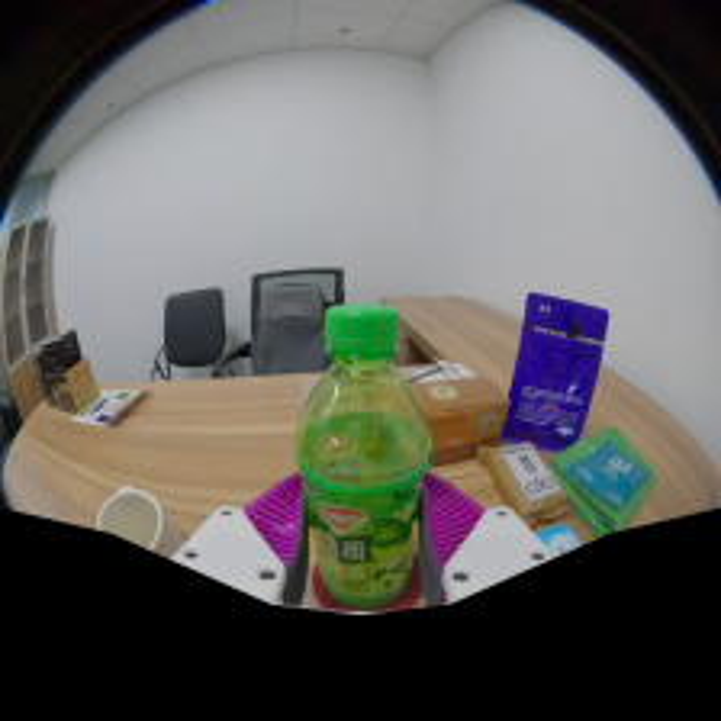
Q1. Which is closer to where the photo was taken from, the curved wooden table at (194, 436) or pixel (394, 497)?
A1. pixel (394, 497)

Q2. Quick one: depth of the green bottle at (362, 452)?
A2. roughly 0.090m

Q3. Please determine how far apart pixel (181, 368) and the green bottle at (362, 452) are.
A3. roughly 1.780m

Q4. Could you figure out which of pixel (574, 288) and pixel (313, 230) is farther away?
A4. pixel (313, 230)

